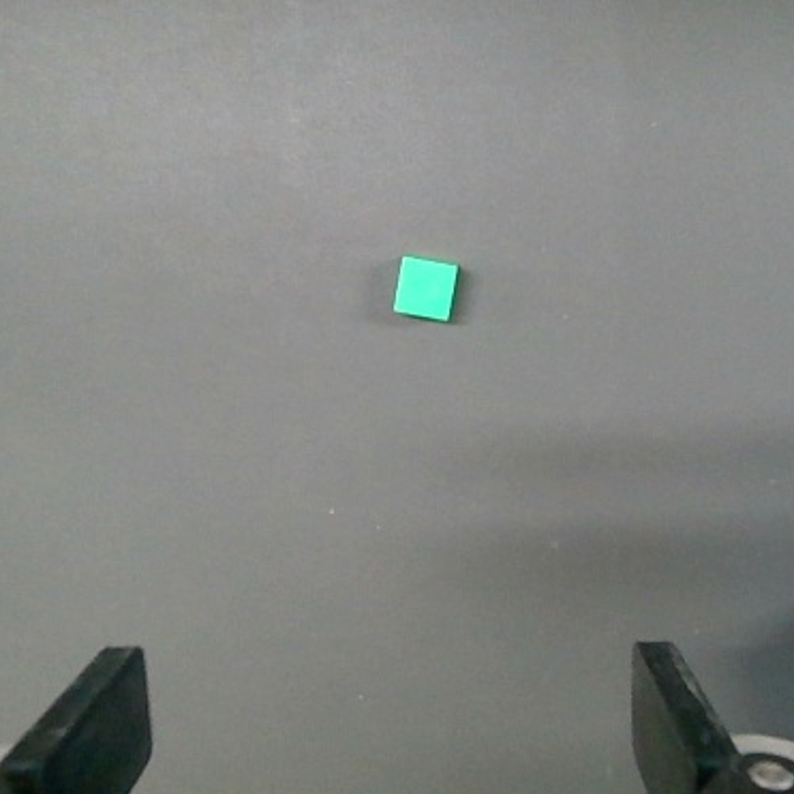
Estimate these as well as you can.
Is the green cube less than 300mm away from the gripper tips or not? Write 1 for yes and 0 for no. 0
